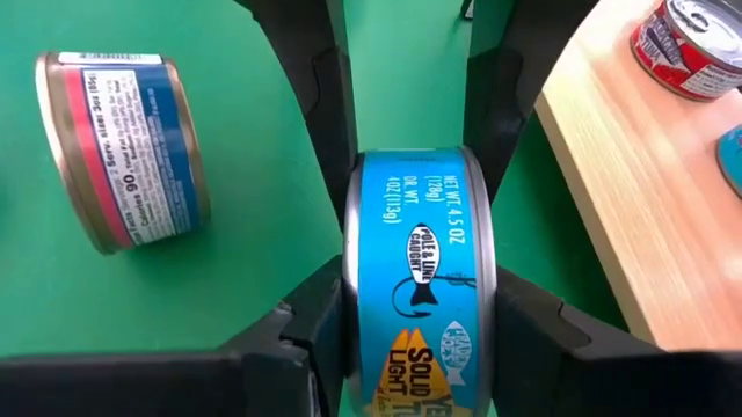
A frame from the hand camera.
further back: the red-and-blue can at column 122, row 151 or the blue can at column 423, row 278: red-and-blue can
approx. length of the red-and-blue can at column 122, row 151 (cm): 7.6
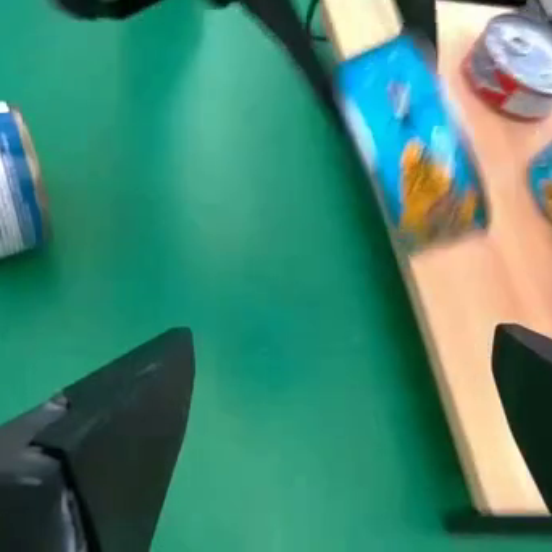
approx. length of the held tin at column 410, row 139 (cm): 7.2
